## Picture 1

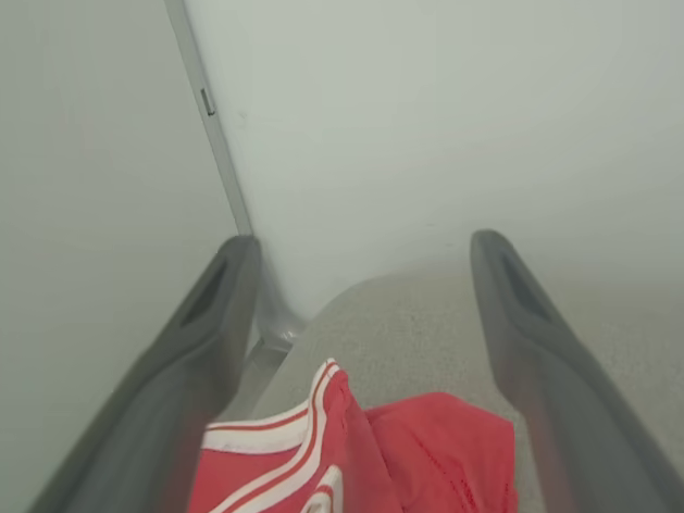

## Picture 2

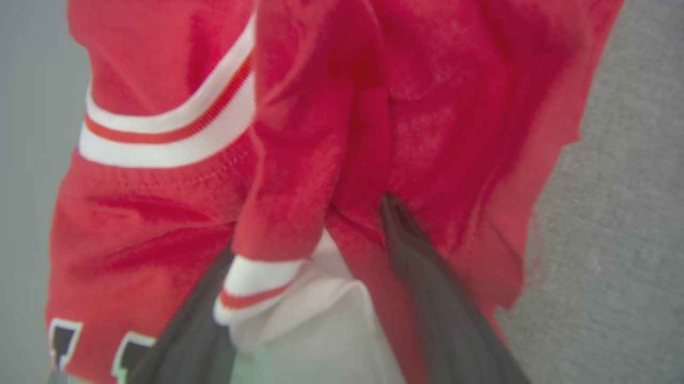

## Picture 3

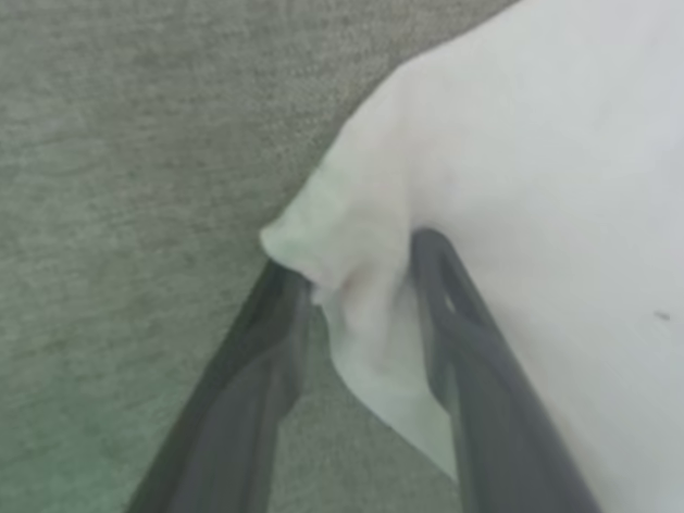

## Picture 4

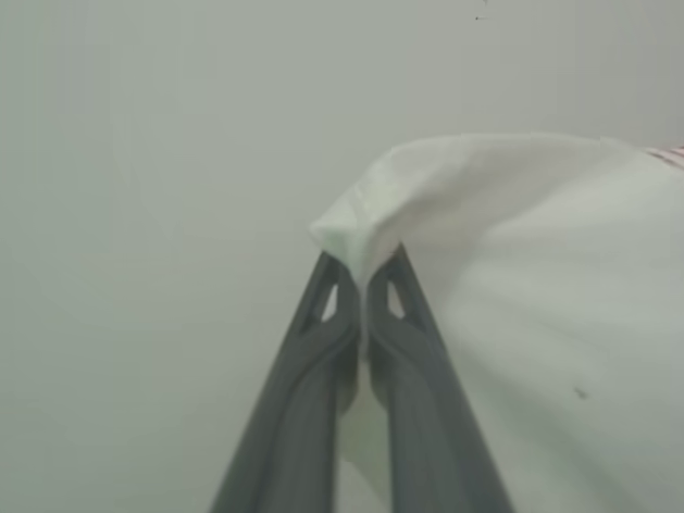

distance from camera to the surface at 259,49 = 16.2 in
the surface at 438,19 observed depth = 16.8 in
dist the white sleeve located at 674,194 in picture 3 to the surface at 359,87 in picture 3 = 2.6 in
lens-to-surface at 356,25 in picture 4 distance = 16.3 in
